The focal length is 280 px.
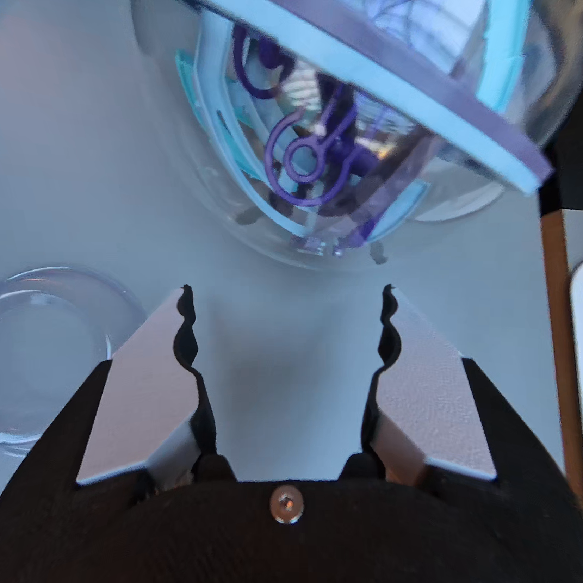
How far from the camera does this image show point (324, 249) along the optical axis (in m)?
0.19

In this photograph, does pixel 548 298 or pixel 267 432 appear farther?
pixel 548 298

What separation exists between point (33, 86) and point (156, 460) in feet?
0.86

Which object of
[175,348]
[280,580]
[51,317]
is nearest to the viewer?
[280,580]

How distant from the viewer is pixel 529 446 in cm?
6.1

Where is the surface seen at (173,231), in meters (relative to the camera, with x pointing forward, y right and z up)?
(0.189, -0.078, 0.038)

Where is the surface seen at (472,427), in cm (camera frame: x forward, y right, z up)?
(6.5, 4.3, -3.2)

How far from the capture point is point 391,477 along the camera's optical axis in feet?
0.23

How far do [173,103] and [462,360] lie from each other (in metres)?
0.23

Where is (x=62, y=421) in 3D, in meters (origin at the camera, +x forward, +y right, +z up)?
(0.067, -0.055, -0.032)

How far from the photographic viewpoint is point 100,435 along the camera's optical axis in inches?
2.51

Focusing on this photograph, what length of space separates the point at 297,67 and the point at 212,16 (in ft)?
0.15

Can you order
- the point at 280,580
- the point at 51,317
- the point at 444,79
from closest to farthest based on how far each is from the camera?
the point at 280,580
the point at 444,79
the point at 51,317

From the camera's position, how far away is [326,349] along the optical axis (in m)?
0.18

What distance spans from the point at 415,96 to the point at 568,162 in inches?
10.03

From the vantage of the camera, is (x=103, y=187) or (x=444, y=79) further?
(x=103, y=187)

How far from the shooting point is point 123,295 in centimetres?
17.9

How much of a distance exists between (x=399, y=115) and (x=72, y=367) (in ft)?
0.68

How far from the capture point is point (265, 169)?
122mm

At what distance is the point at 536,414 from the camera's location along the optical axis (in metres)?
0.19

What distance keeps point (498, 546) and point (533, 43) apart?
12.3 centimetres

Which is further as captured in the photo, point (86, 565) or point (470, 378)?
point (470, 378)

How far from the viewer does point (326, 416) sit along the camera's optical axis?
0.582 ft
